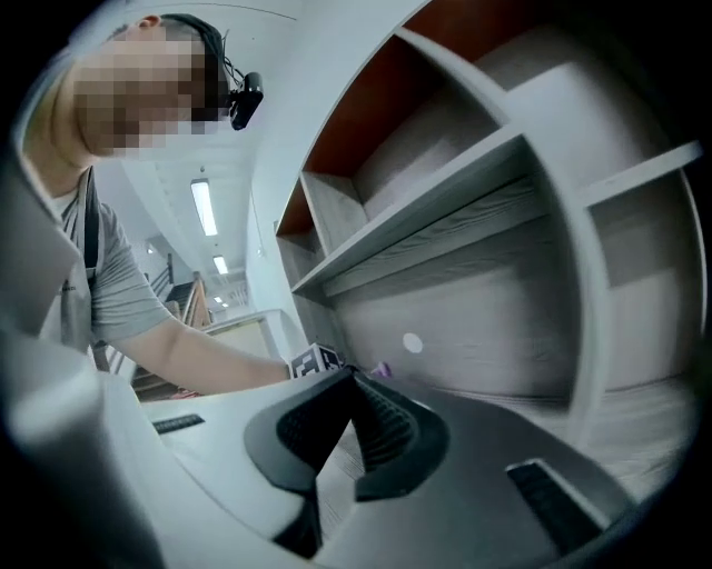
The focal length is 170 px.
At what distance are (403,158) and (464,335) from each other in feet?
1.104

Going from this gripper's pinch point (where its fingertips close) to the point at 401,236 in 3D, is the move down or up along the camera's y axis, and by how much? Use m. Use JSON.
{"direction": "up", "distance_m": 0.132}

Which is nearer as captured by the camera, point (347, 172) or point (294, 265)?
point (347, 172)

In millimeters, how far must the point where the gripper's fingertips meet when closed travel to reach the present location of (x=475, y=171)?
186

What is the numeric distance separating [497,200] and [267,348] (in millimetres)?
1169

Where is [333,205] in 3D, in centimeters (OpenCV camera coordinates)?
(-4.8, -16.0, 32.3)

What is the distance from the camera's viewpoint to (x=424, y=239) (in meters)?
0.260

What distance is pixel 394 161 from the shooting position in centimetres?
27.9

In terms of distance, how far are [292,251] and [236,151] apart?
1903mm

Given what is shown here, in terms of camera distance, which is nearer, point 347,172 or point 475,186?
point 475,186

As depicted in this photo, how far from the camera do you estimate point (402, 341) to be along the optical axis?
14.71 inches

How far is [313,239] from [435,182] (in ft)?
1.723

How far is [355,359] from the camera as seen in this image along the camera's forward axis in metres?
0.559

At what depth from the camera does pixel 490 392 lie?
22.1 cm

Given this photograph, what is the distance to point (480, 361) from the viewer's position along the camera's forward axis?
23.7cm

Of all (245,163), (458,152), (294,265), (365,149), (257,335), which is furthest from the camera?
(245,163)

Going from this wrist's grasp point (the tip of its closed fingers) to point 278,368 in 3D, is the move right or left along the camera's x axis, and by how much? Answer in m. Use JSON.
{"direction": "left", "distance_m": 0.128}

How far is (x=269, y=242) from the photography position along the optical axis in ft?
3.936

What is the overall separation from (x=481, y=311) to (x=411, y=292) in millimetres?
134

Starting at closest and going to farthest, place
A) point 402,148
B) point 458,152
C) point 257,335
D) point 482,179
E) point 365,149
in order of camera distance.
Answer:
point 482,179 < point 458,152 < point 402,148 < point 365,149 < point 257,335

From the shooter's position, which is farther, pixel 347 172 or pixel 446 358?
pixel 347 172

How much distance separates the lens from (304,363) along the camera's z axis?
24.2 cm

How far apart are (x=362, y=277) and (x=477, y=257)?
0.257m

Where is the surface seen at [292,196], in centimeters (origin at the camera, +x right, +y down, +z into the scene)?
(-15.9, -21.4, 37.1)

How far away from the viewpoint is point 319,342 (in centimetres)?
54.6

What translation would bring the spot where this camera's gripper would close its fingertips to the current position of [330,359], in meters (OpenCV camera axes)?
(-0.036, 0.076, 0.159)

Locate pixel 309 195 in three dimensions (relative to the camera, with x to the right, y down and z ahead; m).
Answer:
(-0.091, -0.171, 0.298)
